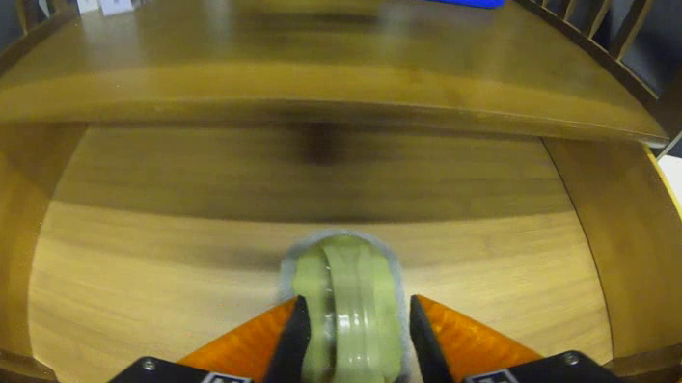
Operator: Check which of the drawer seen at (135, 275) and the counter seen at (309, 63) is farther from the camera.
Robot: the drawer
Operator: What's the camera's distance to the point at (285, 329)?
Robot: approximately 4.5 inches
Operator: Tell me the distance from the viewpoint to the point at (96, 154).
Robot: approximately 8.7 inches
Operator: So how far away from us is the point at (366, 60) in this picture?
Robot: approximately 5.7 inches
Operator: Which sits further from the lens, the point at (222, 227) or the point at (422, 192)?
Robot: the point at (422, 192)
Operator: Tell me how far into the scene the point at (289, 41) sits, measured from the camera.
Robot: approximately 6.0 inches
